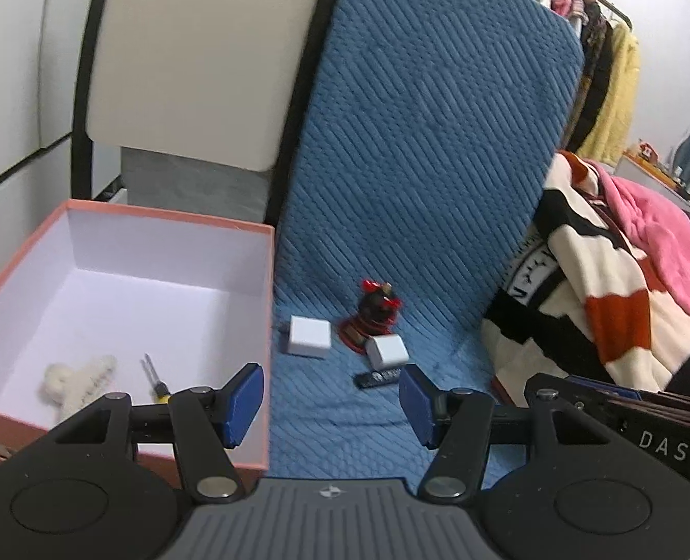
Which is closer to the camera if you compare the pink blanket at (663, 247) and the cream fuzzy clip at (77, 379)?
Answer:
The cream fuzzy clip is nearer.
Find the distance between the blue quilted cover at (410, 190) and the camera. A rough figure will do.
Answer:
Somewhere near 0.51 metres.
How far away from the viewer does the pink box at (178, 319) sit? A rough figure will do.
Answer:
Around 0.48 metres.
Which is nearer in depth, the yellow-handled screwdriver at (153, 379) or the white plug charger at (387, 351)?
Answer:
The yellow-handled screwdriver is closer to the camera.
Tell me the distance from the camera to the small black bar at (379, 379). A rough figure will do.
Answer:
Maybe 0.49 metres.
Calculate the distance from the white cube at (310, 336) to the pink blanket at (663, 247). A rough figure will do.
Answer:
Best guess: 0.67 metres.
